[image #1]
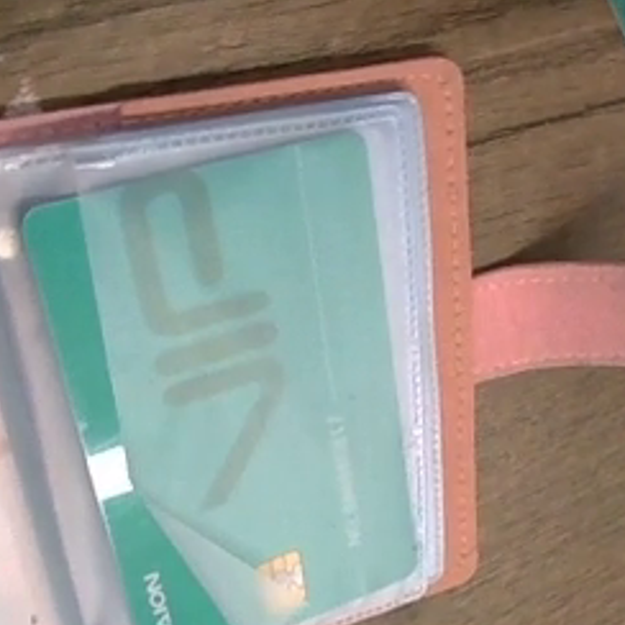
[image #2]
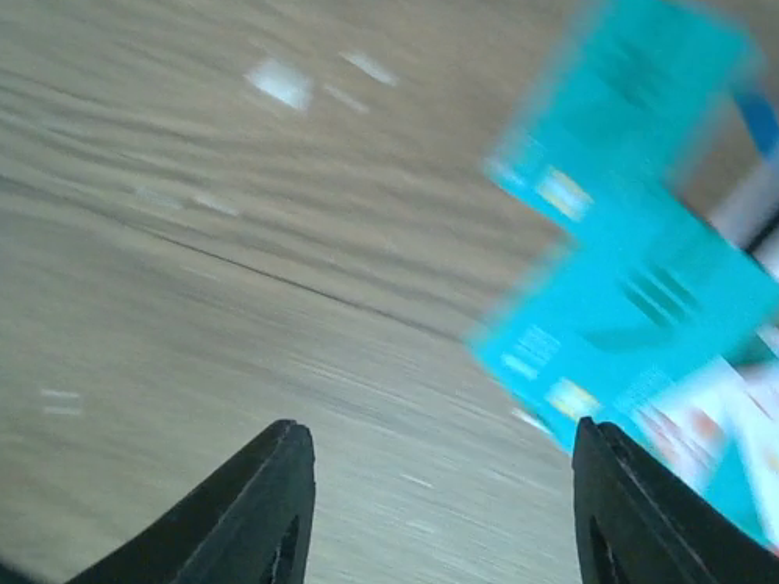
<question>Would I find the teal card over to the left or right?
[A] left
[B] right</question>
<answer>[B] right</answer>
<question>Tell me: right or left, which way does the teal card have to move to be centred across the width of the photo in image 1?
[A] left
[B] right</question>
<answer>[B] right</answer>
